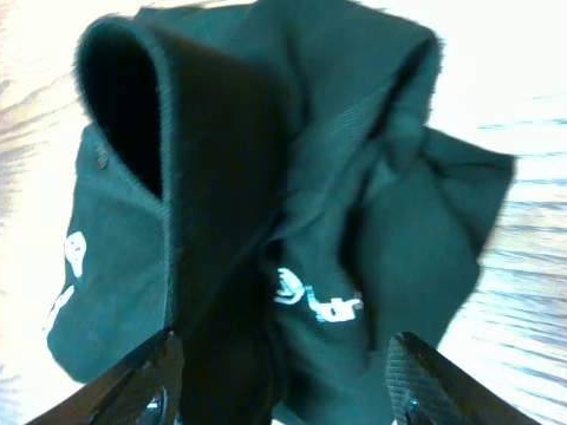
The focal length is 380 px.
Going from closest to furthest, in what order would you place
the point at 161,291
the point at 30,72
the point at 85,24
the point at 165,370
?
the point at 165,370
the point at 161,291
the point at 85,24
the point at 30,72

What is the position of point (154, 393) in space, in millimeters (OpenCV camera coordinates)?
(-26, 36, 77)

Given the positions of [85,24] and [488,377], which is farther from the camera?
[85,24]

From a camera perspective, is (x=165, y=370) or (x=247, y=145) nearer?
(x=165, y=370)

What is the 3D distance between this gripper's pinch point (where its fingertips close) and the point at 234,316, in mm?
46

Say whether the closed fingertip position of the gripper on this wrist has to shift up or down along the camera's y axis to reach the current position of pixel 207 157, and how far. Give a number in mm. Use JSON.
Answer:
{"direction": "up", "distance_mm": 48}

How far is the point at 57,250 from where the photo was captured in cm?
31.2

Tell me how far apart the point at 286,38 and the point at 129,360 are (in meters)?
0.12

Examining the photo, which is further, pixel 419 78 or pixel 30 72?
pixel 30 72

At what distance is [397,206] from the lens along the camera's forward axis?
0.13 m

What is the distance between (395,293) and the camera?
13.7 centimetres

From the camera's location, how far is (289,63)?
138 mm

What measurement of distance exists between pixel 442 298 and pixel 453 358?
5.2 cm

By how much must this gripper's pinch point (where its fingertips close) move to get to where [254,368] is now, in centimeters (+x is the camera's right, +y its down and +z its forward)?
(-1.1, 2.8, 5.7)

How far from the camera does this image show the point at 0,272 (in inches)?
14.51

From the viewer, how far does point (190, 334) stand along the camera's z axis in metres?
0.11

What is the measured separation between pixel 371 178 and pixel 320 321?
0.175 ft

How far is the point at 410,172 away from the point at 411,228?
0.064 ft

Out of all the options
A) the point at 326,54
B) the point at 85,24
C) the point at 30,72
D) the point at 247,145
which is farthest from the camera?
the point at 30,72

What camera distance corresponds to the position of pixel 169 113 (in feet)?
0.26

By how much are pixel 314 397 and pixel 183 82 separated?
0.511 ft

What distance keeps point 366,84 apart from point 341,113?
13 millimetres

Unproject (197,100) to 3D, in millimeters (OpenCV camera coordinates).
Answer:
(-19, -25, 86)

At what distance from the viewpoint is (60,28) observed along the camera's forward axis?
0.26m

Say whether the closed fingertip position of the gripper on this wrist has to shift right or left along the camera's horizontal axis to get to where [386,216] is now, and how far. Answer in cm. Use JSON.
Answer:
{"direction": "right", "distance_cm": 3.6}

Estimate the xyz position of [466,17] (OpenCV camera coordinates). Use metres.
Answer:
(0.069, -0.074, 0.143)

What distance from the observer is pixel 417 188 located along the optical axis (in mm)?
133
